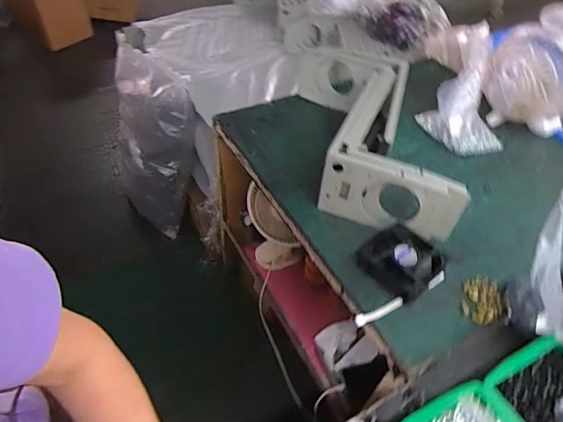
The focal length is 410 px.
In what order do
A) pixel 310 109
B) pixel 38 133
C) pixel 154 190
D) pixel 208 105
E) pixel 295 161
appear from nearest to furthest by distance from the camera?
pixel 295 161
pixel 310 109
pixel 208 105
pixel 154 190
pixel 38 133

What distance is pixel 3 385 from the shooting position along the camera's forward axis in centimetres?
31.9

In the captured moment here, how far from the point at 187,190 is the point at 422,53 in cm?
107.3

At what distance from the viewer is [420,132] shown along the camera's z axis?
1.11 m

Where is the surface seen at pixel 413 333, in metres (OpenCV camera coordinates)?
(0.229, 0.212, 0.712)

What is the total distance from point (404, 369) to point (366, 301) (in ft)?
0.43

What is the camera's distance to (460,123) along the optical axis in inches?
40.43

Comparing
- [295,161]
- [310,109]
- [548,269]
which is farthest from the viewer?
[310,109]

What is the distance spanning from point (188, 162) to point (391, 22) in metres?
0.93

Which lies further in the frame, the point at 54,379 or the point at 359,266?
the point at 359,266

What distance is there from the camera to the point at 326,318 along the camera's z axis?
46.97 inches

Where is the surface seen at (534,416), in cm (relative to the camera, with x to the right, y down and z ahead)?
(36.3, 29.6, 59.2)

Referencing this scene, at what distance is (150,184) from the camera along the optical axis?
1.73 meters

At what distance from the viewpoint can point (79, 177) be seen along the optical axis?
7.261 feet

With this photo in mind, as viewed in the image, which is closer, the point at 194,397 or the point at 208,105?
the point at 194,397

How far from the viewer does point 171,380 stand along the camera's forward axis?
4.861ft

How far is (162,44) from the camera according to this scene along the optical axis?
5.802 feet

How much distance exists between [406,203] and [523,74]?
46.5 centimetres

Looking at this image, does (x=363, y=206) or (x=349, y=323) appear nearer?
(x=363, y=206)

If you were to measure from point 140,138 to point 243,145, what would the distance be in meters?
0.79

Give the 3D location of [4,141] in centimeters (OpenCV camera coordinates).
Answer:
(-141.1, -35.2, 209.7)

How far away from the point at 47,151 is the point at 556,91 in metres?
2.21

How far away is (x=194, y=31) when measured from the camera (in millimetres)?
1816
